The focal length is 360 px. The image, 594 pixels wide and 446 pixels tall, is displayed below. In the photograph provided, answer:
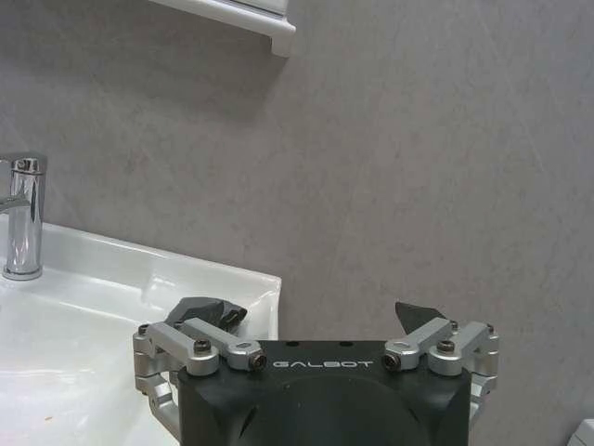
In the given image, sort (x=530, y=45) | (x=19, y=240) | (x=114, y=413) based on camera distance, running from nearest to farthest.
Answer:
(x=114, y=413), (x=19, y=240), (x=530, y=45)

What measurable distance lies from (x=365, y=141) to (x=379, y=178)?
0.225 feet

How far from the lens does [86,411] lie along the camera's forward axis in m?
0.456

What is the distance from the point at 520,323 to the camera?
69.5 cm

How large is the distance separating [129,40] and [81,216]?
0.297m

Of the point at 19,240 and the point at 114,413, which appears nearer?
the point at 114,413

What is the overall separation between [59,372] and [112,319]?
0.093m

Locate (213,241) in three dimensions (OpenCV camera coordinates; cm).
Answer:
(-13.7, 2.7, 63.7)

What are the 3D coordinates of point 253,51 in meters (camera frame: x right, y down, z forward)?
(-0.059, -0.277, 0.575)

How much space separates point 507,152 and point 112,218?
692 mm

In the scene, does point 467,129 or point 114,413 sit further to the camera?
point 467,129

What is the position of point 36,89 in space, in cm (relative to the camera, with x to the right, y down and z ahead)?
(-40.1, -21.4, 56.7)

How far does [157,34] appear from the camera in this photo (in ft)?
1.839

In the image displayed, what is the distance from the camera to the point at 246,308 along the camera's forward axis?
22.19 inches

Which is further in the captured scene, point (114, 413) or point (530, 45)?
point (530, 45)

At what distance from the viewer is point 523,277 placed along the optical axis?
0.676m

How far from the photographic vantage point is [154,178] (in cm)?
60.7

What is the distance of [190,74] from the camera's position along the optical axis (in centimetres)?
57.6

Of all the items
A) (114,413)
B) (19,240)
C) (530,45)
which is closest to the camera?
(114,413)

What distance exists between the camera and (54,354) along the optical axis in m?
0.505

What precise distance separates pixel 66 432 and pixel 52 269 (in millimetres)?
267

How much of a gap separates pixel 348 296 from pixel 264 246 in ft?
0.601

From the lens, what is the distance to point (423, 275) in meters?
0.670
